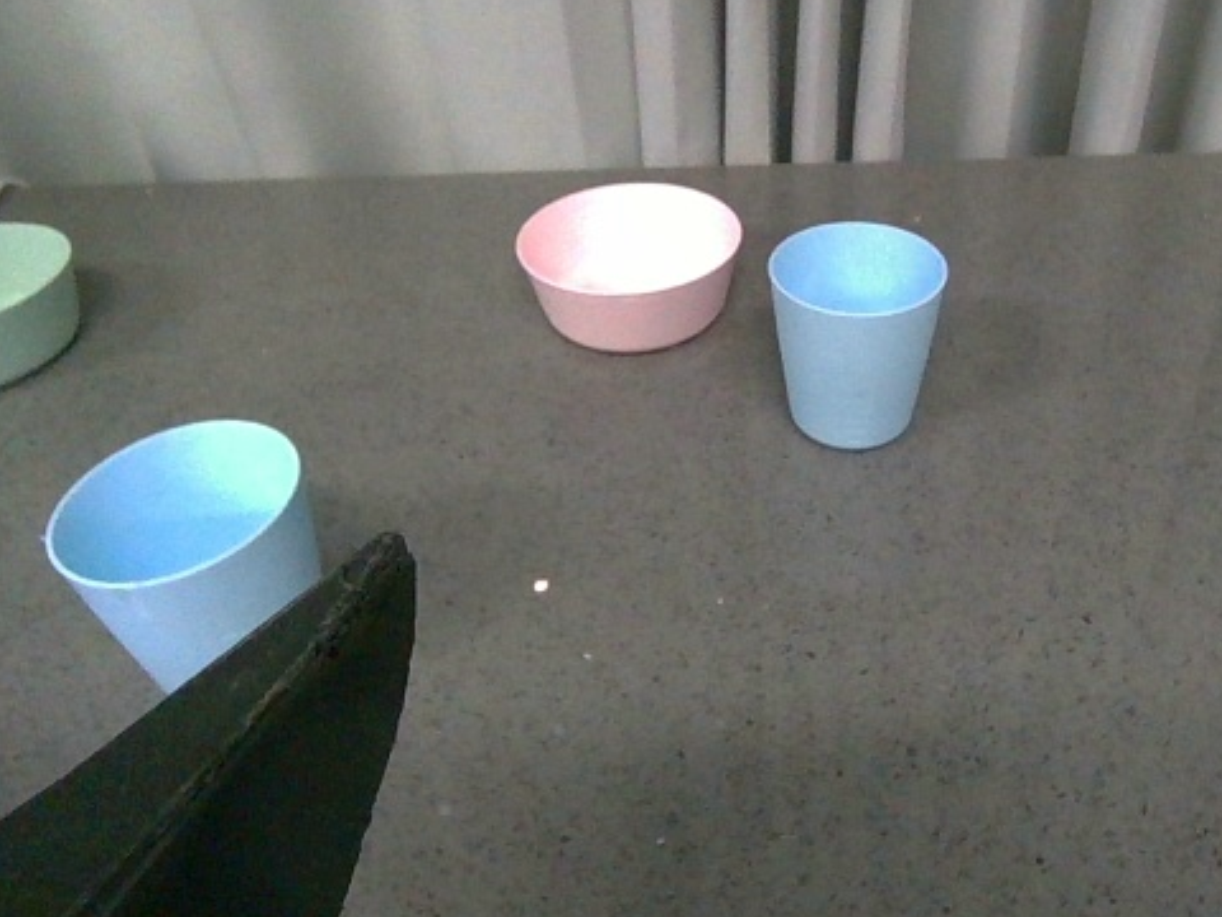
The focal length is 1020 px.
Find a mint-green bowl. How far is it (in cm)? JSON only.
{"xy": [1, 276], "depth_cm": 56.1}
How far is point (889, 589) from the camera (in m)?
0.386
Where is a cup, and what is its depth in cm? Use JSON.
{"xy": [856, 284], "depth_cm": 46.9}
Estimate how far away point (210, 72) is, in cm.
67.2
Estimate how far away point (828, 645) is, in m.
0.365
